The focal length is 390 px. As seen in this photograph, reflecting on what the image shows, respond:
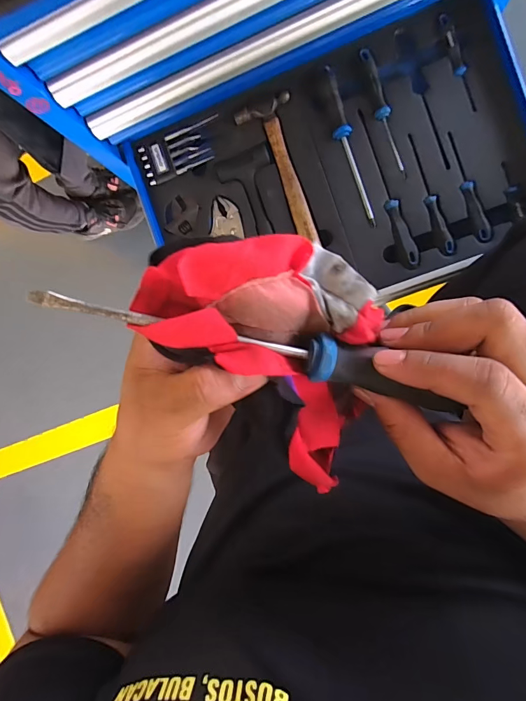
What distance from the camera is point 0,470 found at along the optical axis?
1.653 m

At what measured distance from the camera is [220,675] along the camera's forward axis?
184 mm

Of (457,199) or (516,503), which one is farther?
(457,199)

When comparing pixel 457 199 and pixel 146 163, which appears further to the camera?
pixel 146 163

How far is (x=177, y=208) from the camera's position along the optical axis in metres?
0.660

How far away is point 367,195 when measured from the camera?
0.611 meters

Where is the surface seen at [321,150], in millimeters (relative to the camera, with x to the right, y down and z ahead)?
(94, -320, 622)

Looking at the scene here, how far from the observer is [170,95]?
59.7 cm

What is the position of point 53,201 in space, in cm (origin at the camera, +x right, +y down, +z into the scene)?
(-58.4, -41.6, 108.2)

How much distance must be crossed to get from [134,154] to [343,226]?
0.380 m

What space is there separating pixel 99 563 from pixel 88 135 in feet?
1.887

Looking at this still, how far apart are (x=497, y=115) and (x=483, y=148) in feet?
0.166

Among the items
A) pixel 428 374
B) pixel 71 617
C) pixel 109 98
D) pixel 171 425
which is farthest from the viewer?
pixel 109 98

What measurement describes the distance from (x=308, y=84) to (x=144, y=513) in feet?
2.167

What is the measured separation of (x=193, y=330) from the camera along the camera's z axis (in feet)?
0.567

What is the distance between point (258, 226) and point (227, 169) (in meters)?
0.111

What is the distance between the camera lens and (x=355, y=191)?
0.612 metres

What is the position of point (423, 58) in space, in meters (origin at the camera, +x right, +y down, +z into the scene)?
(0.247, -0.449, 0.597)

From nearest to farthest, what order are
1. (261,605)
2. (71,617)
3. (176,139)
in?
(261,605) < (71,617) < (176,139)

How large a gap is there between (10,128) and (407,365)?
0.756m

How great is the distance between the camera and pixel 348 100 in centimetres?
61.5

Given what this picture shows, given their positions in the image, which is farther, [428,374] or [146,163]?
[146,163]

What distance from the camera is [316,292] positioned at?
17.9 cm
